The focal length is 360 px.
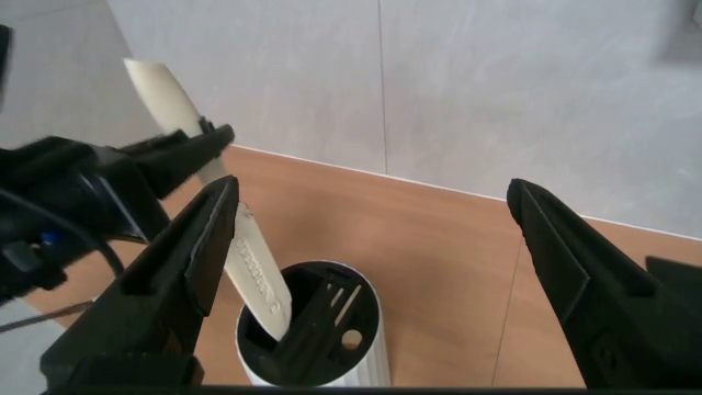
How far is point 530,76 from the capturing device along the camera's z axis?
1.889 feet

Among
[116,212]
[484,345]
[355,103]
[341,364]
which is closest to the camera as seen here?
[116,212]

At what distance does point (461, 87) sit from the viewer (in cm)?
63.4

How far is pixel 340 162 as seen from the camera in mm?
862

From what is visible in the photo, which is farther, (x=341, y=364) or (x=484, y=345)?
(x=484, y=345)

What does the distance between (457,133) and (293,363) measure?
51.6cm

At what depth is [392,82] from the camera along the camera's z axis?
68.6 centimetres

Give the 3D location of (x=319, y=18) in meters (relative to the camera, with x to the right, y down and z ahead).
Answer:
(-0.057, -0.337, 0.678)

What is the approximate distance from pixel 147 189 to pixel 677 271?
2.448 feet

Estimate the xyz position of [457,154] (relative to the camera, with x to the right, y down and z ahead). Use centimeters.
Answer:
(21.3, -8.4, 71.1)

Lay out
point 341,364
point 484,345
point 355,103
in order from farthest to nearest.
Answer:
1. point 355,103
2. point 484,345
3. point 341,364

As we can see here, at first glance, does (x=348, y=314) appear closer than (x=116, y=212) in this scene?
No

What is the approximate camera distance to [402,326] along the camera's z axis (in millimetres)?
577

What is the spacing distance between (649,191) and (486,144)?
27.2 centimetres

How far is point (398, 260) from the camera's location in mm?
690

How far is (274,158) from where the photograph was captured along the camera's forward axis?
3.132 feet

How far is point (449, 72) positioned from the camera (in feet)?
2.063

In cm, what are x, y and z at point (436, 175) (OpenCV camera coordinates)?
(18.2, -4.6, 76.1)

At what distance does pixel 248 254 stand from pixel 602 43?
1.840 ft

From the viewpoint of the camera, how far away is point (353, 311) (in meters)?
0.372

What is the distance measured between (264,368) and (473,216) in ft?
1.725

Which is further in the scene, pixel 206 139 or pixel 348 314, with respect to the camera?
pixel 348 314

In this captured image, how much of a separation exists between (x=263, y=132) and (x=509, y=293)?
0.668 meters
